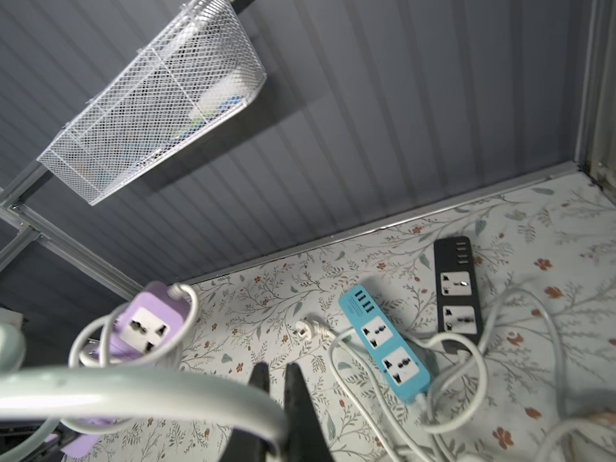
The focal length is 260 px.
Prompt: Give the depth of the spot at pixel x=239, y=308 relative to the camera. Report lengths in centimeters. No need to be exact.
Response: Roughly 62cm.

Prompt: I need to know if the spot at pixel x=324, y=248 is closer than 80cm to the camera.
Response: Yes.

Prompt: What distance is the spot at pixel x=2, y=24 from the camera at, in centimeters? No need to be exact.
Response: Roughly 37cm.

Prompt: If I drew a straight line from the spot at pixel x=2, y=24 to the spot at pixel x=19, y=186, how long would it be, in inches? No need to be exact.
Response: Roughly 15in.

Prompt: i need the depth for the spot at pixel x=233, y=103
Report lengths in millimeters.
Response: Roughly 326mm.

